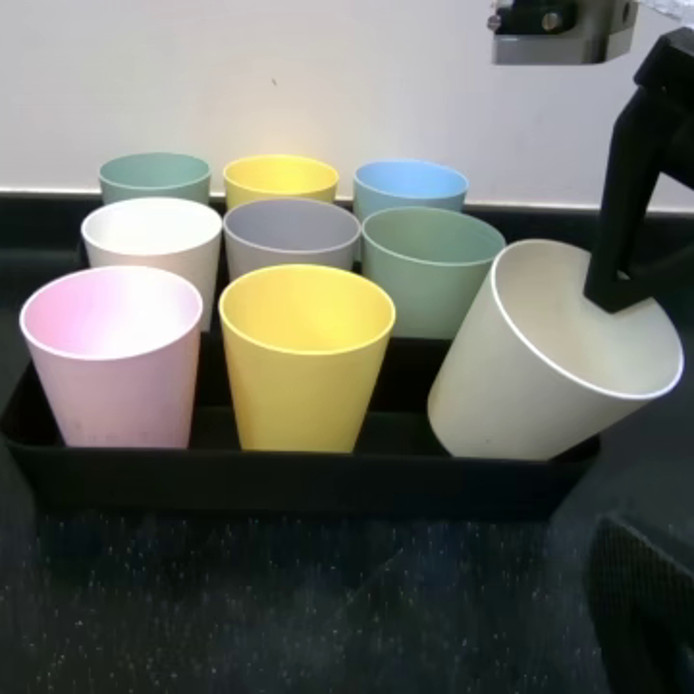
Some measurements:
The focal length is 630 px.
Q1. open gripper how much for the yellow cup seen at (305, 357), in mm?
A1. about 64 millimeters

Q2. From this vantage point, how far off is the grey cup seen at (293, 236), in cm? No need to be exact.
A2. about 38 centimeters

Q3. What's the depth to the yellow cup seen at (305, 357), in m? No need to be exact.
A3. about 0.24 meters

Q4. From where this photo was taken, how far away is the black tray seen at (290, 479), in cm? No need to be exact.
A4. about 27 centimeters

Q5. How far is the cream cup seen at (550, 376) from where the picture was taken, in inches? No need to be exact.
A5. about 9 inches

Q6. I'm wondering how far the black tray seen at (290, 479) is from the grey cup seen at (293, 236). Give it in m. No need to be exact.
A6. about 0.17 meters

